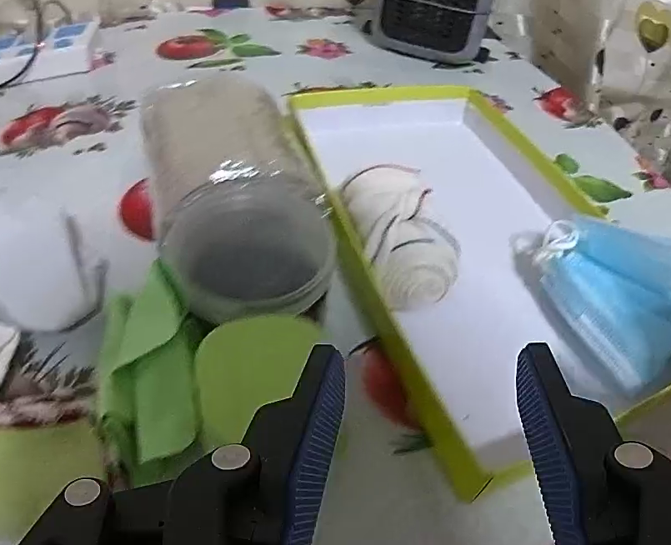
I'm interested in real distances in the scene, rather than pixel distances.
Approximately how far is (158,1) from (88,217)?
0.364 metres

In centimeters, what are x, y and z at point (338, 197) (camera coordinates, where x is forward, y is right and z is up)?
(26.9, 0.1, 3.9)

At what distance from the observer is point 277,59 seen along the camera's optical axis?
1.516ft

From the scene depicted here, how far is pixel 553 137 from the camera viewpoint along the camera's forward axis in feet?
1.332

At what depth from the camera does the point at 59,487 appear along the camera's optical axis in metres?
0.157

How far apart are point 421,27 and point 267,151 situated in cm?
30.8

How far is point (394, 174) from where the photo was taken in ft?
0.856

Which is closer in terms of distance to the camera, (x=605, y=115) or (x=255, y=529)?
(x=255, y=529)

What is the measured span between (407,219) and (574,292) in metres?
0.093

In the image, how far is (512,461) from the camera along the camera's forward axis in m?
0.203

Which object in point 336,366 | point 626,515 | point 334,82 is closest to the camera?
point 626,515

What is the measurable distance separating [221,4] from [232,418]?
539 millimetres

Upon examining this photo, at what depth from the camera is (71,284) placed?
0.219m

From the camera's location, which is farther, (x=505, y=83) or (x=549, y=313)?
(x=505, y=83)

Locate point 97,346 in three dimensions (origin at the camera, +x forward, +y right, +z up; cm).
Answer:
(23.2, -11.7, -3.7)

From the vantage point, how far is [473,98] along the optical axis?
1.232ft

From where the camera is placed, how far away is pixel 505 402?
22.4 cm

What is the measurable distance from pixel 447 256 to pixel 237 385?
11.7 centimetres

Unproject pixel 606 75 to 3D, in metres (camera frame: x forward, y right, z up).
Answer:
(0.590, 0.362, 0.267)

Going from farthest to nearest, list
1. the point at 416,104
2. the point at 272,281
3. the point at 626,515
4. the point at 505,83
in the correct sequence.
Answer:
the point at 505,83
the point at 416,104
the point at 272,281
the point at 626,515

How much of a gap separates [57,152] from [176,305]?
0.235 metres

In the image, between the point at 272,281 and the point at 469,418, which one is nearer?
the point at 272,281

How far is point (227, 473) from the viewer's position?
8.0 centimetres
